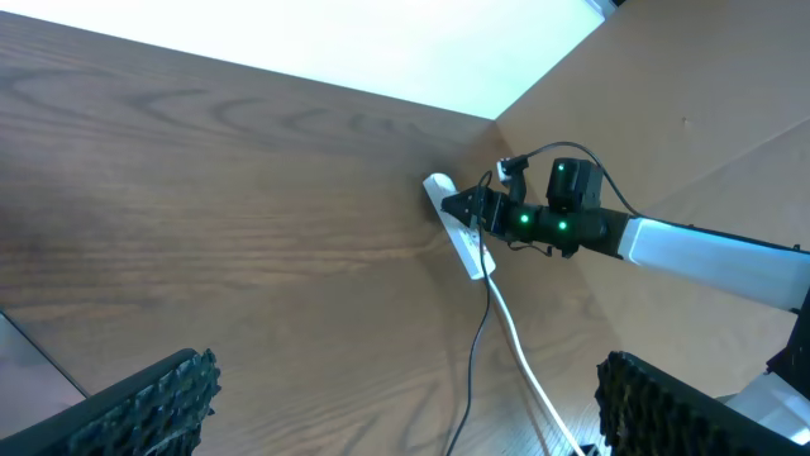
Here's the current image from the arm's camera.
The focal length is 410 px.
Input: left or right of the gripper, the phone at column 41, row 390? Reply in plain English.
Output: To grasp the phone at column 41, row 390, the jaws have to slide left.
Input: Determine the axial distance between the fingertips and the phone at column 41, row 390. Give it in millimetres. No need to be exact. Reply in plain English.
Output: The fingertips would draw even with the phone at column 41, row 390 after a forward move of 148 millimeters.
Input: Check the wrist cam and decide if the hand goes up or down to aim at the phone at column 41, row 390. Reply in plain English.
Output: In this camera frame, the fingers aim at the phone at column 41, row 390 once they move down.
